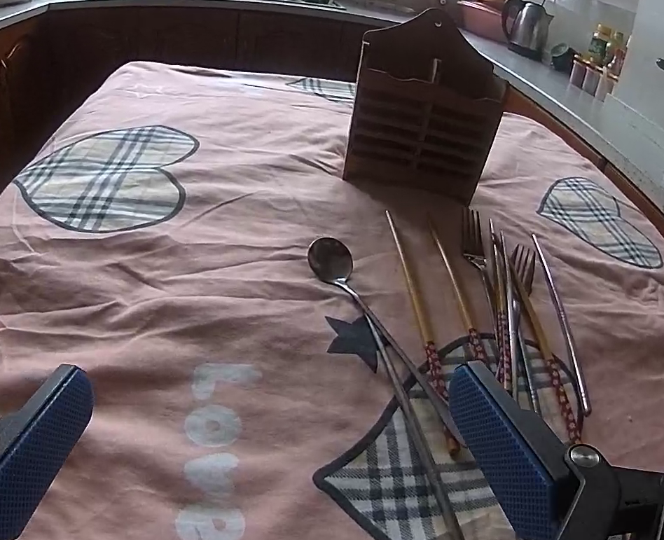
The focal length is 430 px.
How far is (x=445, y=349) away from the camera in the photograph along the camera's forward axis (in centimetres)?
27.7

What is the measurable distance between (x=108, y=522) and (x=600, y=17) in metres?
1.796

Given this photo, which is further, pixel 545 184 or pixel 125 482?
pixel 545 184

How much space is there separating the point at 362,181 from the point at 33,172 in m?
0.330

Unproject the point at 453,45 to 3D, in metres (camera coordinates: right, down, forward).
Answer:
(0.133, -0.227, 0.393)

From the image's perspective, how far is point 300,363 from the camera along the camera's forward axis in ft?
0.799

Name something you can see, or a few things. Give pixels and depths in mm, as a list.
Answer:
- steel spoon [333,263]: 312 mm
- wooden utensil holder [422,118]: 388 mm
- pink-clothed table [149,286]: 261 mm

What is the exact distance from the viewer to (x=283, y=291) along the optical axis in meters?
0.282

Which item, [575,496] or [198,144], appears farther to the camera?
[198,144]

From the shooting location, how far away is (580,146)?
2.370 ft

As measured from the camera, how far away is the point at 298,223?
35.0cm

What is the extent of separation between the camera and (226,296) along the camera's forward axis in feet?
0.874

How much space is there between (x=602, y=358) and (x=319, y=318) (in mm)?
232

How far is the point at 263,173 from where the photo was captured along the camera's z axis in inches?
15.68

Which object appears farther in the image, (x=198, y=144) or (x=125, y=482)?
(x=198, y=144)

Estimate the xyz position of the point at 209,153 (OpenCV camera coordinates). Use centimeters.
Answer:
(-12.3, -11.8, 41.5)

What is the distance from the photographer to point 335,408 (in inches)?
8.97

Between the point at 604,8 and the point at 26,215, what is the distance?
175.6 cm
